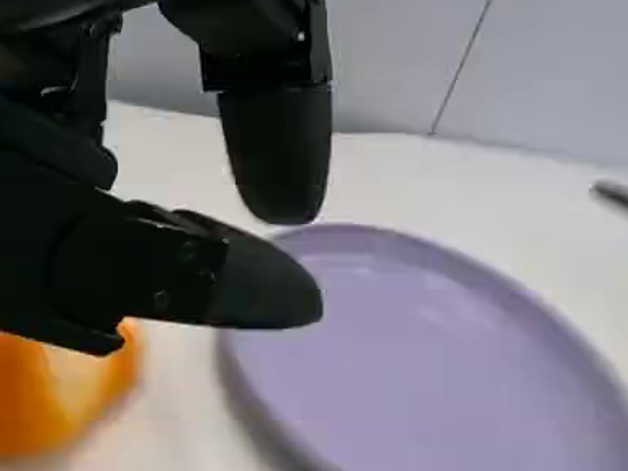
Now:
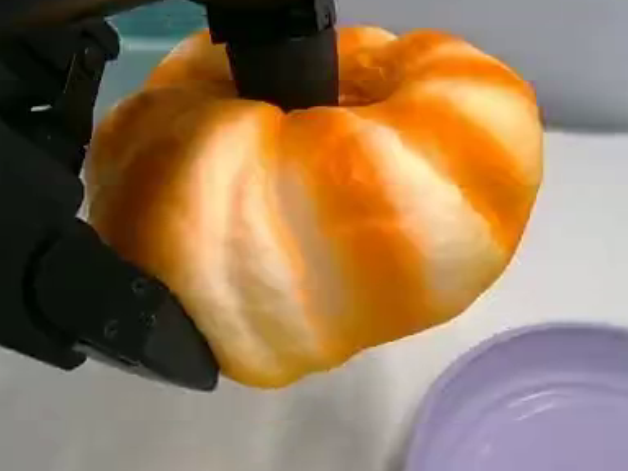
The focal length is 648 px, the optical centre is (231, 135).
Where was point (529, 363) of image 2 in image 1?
[311, 242]
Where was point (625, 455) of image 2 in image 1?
[373, 287]
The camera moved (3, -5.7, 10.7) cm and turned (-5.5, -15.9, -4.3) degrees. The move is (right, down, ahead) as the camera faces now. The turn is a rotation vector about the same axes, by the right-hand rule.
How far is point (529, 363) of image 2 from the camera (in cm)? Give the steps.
Same point in image 1: (311, 242)
Lens distortion: small
Without the rotation = (311, 242) rotated by (5.5, 15.9, 4.3) degrees = (496, 197)
Disparity in y = 197 - 363 = -166 px
Pixels from centre = 197 - 135 = 62 px
Depth = (focal length * move down - pixels from centre * move ahead) / disparity = (648 * (-5.7) - 62 * 10.7) / (-166) = (-3693.6 - 663.4) / (-166) = -4357 / (-166) = 26.2 cm
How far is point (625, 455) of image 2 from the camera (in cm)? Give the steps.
Same point in image 1: (373, 287)
Lens distortion: too large to triangulate
Depth ~ 23.7 cm
